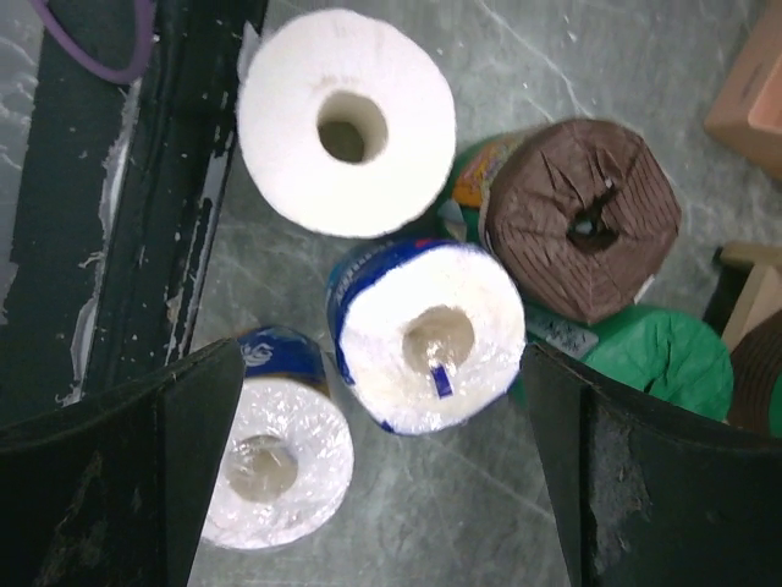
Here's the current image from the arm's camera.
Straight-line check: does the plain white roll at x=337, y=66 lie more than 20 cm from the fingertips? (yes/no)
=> no
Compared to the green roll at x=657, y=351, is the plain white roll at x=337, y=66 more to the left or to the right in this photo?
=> left
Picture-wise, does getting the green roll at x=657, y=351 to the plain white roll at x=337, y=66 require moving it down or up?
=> up
